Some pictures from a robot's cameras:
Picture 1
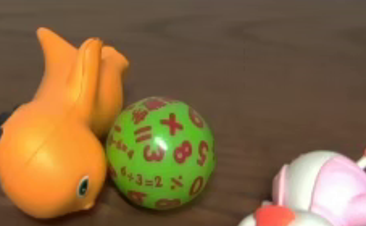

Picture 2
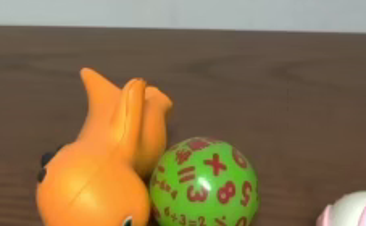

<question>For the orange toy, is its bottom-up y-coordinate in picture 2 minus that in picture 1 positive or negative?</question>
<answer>negative</answer>
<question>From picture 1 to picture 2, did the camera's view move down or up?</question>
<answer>up</answer>
